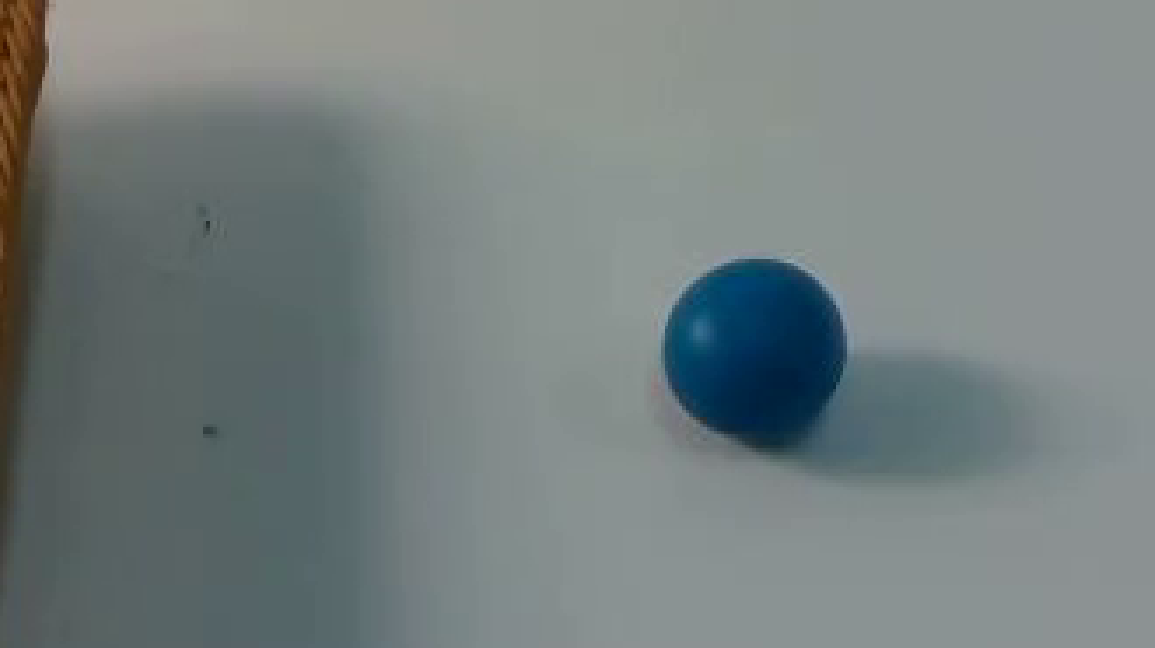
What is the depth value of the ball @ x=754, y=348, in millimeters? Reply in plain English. From the viewpoint of this photo, the ball @ x=754, y=348 is 507 millimeters away.
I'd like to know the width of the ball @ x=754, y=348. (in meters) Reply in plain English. The width of the ball @ x=754, y=348 is 0.045 meters.
